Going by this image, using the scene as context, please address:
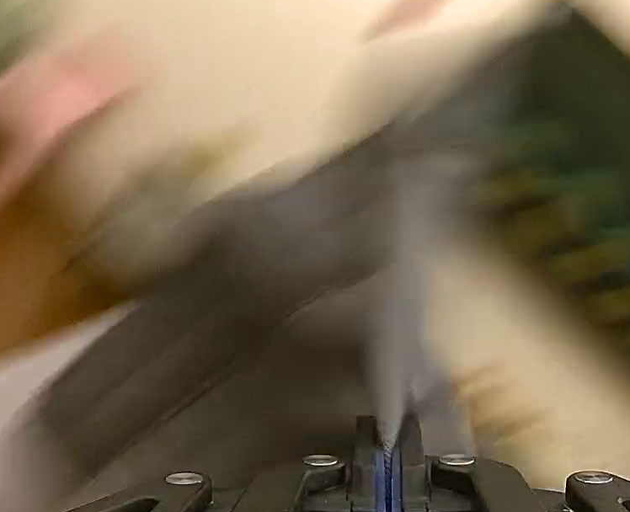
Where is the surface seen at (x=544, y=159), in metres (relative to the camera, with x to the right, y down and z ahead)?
(0.661, -0.289, 1.747)

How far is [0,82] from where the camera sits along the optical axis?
181.7 cm

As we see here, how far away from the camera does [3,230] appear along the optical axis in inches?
58.43

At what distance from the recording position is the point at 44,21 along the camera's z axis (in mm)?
2080

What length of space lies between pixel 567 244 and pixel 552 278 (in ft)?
0.409

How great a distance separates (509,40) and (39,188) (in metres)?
1.478

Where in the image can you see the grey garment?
(401, 283)

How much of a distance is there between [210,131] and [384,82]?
22.86 inches

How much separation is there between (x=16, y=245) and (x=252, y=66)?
0.939 m

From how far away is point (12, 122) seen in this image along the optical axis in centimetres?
182.6

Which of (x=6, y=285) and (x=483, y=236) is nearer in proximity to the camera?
(x=6, y=285)

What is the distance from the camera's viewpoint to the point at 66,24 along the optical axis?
2078 mm

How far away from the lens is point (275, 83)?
197.4 cm

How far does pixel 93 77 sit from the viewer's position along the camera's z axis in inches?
81.83

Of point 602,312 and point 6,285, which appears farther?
point 602,312

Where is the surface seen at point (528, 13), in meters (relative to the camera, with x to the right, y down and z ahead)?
(0.650, -0.778, 1.813)

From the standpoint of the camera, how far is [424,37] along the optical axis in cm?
188.0
